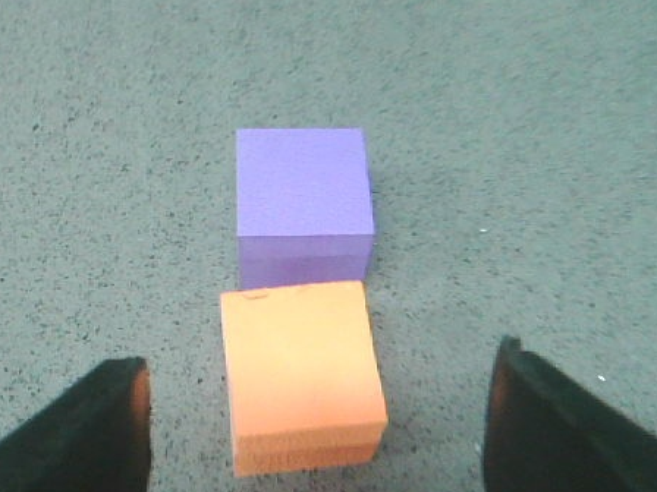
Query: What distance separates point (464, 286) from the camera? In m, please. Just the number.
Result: 0.371
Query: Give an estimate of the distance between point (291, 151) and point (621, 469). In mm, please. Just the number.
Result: 268
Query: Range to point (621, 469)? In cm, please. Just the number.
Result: 7.9
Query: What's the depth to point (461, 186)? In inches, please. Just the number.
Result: 15.9
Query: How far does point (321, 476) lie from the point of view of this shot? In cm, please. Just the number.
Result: 31.5
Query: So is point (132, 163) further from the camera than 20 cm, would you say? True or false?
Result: True.
